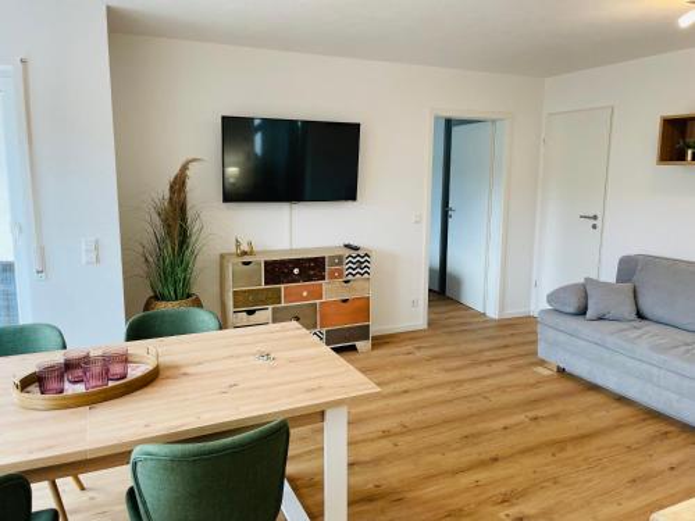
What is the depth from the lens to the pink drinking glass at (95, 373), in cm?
183.9
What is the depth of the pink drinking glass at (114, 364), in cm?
192.1
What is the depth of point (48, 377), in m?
1.818
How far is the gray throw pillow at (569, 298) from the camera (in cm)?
406.6
